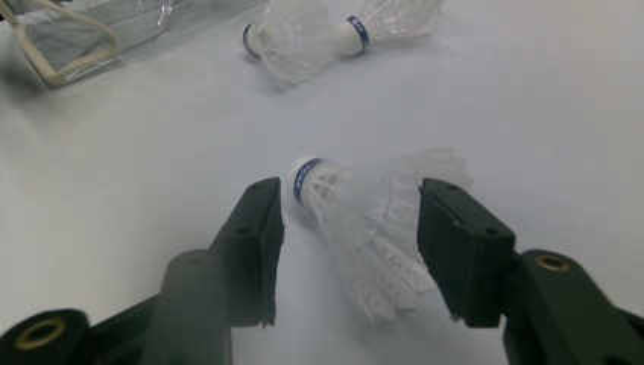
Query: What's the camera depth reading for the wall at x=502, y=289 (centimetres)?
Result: I can't find the wall in this picture.
Query: Estimate the camera's range to the white shuttlecock at x=365, y=206. I need it in centimetres.
Result: approx. 13.8 cm
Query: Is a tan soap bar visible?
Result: no
Query: Now determine: the point at x=602, y=113 or the point at x=196, y=110, which is farther from the camera?
Result: the point at x=196, y=110
